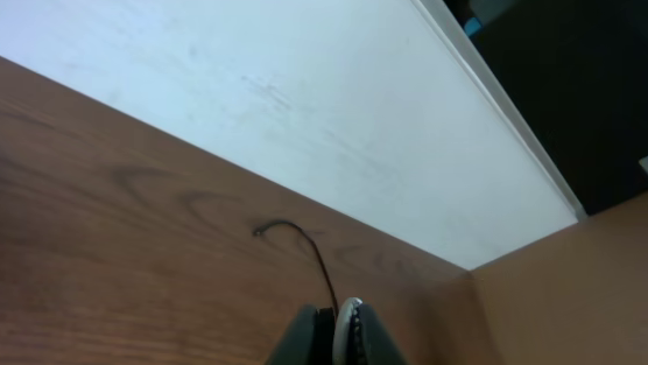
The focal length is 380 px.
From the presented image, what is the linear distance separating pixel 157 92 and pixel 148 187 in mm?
120

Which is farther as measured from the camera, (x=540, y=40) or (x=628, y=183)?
(x=628, y=183)

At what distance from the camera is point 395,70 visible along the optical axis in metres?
0.520

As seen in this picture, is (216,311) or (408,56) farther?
(408,56)

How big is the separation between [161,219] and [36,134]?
5.98 inches

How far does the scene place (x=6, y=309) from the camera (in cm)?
31.1

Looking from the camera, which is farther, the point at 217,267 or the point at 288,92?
the point at 288,92

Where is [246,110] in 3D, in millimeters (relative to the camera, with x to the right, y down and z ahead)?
(-107, -100, 530)

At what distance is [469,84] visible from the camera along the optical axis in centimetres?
56.6

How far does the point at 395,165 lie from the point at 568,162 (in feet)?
1.853

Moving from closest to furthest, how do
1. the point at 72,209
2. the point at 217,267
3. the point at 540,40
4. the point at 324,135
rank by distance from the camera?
the point at 72,209 → the point at 217,267 → the point at 324,135 → the point at 540,40

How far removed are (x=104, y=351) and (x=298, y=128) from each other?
1.205ft

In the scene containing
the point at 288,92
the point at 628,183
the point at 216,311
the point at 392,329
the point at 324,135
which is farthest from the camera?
the point at 628,183

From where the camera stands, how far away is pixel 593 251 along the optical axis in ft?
3.215

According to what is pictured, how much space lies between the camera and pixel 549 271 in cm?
104.2

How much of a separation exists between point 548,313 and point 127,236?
106.8 cm

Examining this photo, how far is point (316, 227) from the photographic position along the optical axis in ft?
2.277

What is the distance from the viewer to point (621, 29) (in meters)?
0.754

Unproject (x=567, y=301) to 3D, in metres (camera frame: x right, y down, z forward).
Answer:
(0.659, 0.322, 0.988)

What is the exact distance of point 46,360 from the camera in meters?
0.312

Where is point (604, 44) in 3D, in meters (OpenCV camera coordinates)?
(0.587, -0.288, 0.770)

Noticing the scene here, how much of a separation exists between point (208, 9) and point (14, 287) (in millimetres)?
318

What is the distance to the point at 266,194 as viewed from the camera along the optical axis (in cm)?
63.5
